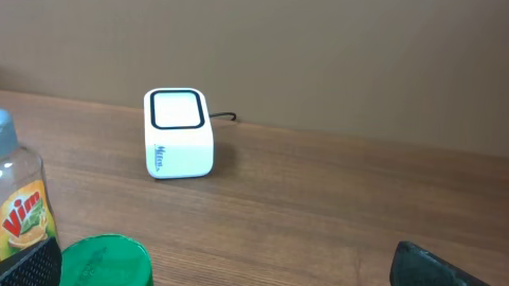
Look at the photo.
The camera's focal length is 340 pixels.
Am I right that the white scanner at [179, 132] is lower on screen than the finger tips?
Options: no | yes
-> no
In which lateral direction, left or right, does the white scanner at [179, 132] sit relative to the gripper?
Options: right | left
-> left
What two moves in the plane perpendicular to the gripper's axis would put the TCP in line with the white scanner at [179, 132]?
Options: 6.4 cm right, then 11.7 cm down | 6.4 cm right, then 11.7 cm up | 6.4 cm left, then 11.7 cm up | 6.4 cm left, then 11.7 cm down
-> 6.4 cm left, then 11.7 cm down
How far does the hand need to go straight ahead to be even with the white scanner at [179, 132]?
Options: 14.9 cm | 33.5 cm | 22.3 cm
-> 33.5 cm
